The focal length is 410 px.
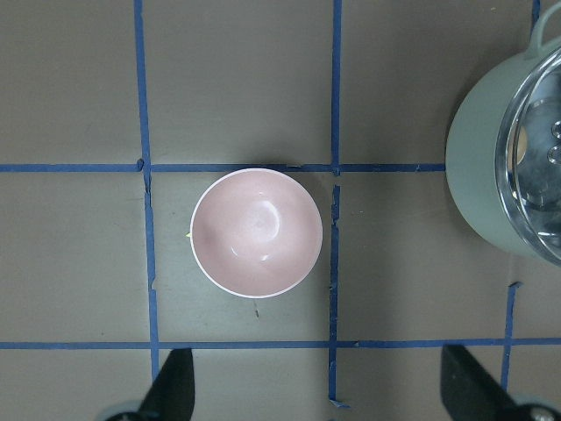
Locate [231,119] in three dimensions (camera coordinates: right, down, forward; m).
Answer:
(-0.063, -0.115, 0.506)

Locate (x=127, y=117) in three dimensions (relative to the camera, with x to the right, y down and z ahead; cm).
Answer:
(-19.2, -11.7, 50.3)

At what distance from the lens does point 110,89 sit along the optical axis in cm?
49.8

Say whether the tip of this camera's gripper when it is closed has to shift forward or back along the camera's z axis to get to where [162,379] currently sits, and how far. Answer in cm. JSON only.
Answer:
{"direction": "back", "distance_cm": 3.7}

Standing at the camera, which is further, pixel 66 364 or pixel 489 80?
pixel 66 364

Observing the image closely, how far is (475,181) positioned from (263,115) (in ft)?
0.84

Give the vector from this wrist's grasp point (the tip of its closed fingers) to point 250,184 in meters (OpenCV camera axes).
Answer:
(-0.051, -0.090, 0.326)

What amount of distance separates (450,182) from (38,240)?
0.52 metres

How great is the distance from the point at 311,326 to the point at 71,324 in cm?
31.9

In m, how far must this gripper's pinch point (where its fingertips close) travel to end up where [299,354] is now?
0.41

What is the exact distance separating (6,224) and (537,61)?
0.63m

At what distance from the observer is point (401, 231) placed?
529 millimetres

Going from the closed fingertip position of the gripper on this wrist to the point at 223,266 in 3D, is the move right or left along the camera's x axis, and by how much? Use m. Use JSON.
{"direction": "left", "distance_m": 0.084}

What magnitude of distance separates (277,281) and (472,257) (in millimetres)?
262

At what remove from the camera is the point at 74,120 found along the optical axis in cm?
50.2

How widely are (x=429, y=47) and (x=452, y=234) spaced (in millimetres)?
237

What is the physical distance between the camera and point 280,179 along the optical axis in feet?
1.50

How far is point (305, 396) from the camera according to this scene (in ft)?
1.83

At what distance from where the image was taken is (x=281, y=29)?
49.2 centimetres

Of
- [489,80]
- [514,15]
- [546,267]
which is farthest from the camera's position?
[546,267]

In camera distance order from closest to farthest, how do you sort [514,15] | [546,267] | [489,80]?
[489,80]
[514,15]
[546,267]

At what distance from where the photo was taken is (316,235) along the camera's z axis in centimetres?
46.6

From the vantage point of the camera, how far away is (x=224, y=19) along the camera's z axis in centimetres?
48.9

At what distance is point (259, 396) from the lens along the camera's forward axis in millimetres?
558

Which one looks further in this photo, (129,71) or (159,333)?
(159,333)

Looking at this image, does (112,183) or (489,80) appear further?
(112,183)

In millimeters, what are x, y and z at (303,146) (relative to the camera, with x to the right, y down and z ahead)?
(26, -82, 512)
